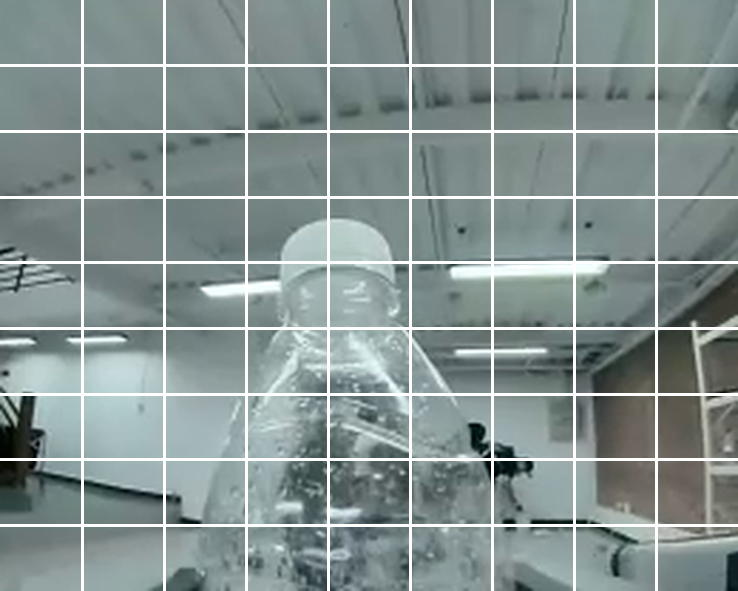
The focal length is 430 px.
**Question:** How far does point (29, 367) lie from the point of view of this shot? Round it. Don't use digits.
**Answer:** Five hundred forty-eight centimetres

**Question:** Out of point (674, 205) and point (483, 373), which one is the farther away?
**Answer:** Point (483, 373)

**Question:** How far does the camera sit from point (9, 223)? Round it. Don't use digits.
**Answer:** Two hundred ninety-three centimetres

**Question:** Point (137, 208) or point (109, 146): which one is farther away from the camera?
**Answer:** Point (137, 208)

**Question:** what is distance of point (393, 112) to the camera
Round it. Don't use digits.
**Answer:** Two hundred thirty-four centimetres

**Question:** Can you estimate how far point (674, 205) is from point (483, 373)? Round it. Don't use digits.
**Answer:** Four hundred twenty-five centimetres

